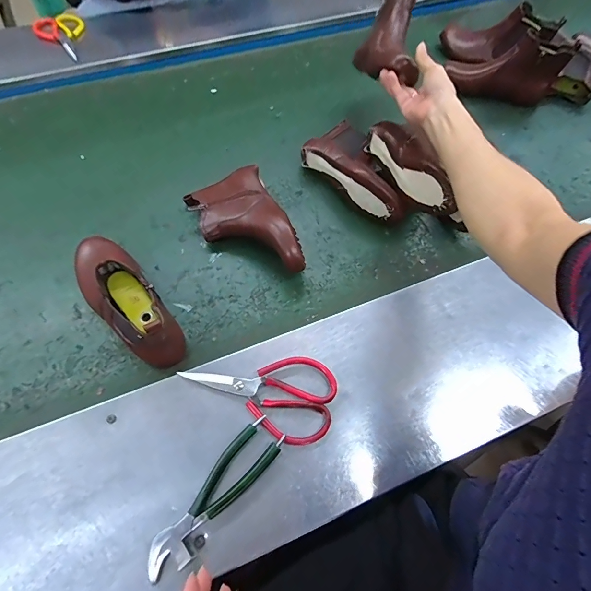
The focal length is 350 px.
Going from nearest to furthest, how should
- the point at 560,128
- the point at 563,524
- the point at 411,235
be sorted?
the point at 563,524
the point at 411,235
the point at 560,128

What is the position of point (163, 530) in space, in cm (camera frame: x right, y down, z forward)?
(-14.8, 26.4, 39.0)

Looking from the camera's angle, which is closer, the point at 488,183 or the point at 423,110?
the point at 488,183

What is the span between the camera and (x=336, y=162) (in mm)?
608

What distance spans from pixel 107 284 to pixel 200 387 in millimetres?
175

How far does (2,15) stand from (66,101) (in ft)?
3.155

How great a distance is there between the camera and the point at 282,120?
751 mm

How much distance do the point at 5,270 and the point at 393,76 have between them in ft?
2.269

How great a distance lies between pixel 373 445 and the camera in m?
0.440

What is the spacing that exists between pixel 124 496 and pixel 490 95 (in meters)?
1.004

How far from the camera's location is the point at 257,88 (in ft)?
2.595

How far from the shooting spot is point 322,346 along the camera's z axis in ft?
1.603

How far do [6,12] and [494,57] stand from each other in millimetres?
1649

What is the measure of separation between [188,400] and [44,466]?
178 millimetres

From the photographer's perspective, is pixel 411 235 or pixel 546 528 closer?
pixel 546 528

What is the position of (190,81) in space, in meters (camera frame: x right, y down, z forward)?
(-0.244, -0.497, 0.807)

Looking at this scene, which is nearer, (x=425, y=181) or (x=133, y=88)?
(x=425, y=181)

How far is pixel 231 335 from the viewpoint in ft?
1.703

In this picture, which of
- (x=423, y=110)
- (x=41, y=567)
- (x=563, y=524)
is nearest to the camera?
(x=563, y=524)

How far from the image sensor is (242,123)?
751 millimetres

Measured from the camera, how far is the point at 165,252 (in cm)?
59.2

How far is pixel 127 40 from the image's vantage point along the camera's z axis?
0.926 m

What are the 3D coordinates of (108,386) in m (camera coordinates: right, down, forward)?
(-0.258, 0.125, 0.478)
